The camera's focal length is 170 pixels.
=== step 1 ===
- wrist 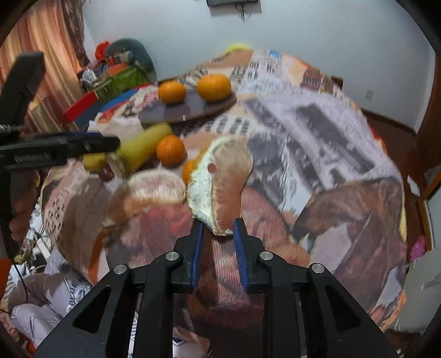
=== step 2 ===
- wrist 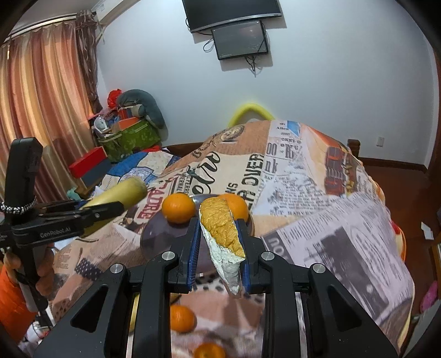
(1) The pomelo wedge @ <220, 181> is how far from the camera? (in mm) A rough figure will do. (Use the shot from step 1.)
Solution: 131 mm.
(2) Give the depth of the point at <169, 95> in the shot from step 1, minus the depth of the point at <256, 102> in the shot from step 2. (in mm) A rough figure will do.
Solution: -954 mm.
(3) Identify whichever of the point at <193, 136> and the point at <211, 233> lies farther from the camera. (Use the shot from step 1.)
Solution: The point at <193, 136>.
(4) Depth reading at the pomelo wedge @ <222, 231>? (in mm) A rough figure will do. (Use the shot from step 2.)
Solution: 100 mm.
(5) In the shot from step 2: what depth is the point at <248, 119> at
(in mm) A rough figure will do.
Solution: 1357 mm.
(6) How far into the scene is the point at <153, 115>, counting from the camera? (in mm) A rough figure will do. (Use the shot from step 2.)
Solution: 1508 mm.
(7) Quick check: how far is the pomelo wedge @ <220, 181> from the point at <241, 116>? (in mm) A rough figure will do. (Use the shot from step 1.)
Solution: 165 mm.
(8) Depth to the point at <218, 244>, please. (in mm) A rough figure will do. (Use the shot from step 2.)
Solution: 93 mm.
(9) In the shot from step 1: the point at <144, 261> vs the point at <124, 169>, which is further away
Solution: The point at <124, 169>.
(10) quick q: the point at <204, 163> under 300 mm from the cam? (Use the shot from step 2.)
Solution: Nope.
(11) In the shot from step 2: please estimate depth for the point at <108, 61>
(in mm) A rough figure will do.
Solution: 1359 mm.
